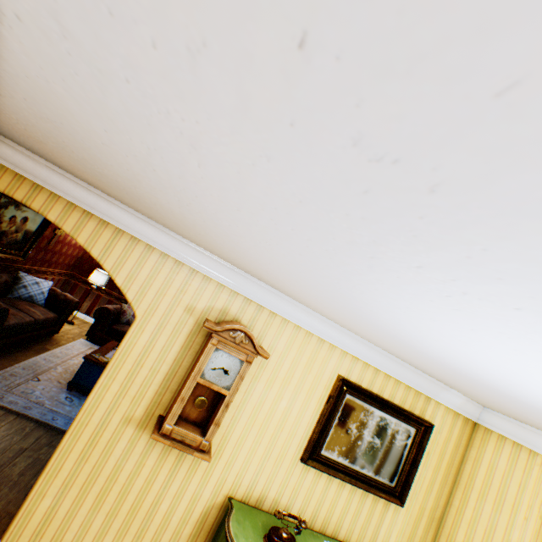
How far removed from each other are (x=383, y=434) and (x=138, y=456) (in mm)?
2653

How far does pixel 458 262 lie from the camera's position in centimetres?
65

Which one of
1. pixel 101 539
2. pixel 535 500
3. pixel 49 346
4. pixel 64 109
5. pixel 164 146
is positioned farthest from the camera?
pixel 49 346

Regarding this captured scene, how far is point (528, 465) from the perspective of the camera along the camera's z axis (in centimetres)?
286

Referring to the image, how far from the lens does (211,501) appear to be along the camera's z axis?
2.72 m

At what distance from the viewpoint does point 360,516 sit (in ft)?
10.1

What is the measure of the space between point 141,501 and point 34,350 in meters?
5.07

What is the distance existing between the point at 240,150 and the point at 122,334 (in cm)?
872

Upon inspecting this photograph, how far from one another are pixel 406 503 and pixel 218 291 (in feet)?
11.0

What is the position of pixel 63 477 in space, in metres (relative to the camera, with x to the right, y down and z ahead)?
(-1.87, 1.86, 2.44)

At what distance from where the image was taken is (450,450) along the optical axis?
3396 mm

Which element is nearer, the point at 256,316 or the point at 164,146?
the point at 164,146

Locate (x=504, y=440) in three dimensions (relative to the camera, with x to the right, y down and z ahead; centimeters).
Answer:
(270, 197, 314)

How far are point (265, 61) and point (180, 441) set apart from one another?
2796 mm

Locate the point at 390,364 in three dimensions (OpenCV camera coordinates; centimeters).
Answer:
(142, 111, 321)

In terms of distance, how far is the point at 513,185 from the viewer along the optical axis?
1.28 ft

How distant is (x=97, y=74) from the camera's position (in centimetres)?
67

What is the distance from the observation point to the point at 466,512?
3.11 metres

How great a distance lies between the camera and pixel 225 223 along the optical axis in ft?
4.57

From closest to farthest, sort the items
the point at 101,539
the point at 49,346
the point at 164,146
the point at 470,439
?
1. the point at 164,146
2. the point at 101,539
3. the point at 470,439
4. the point at 49,346

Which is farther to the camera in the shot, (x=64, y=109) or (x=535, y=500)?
(x=535, y=500)

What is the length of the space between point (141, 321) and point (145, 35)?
8.54ft

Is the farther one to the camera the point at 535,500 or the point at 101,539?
the point at 535,500
